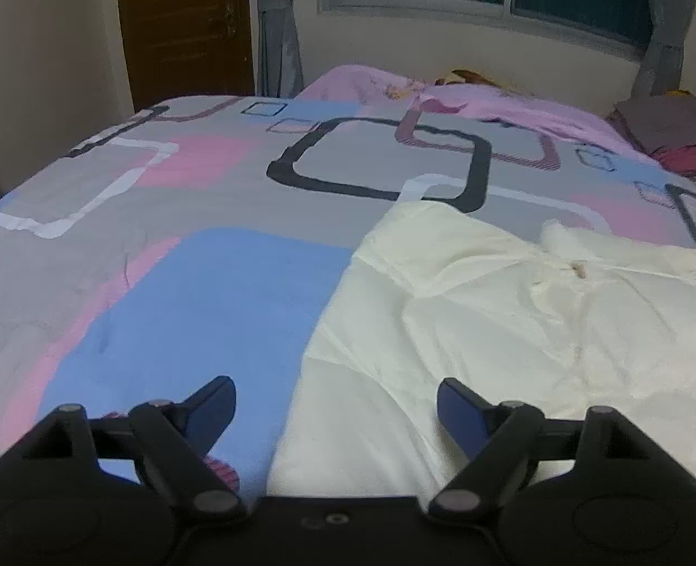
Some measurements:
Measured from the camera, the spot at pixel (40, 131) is 161.0 centimeters away.
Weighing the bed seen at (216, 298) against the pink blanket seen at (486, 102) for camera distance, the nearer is the bed.
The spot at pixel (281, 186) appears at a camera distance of 44.1 centimeters.
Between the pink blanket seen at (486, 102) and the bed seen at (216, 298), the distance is 73.3 centimeters.
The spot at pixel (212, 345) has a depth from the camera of 26.6 centimeters.
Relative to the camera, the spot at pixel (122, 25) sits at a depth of 175.3 centimeters.
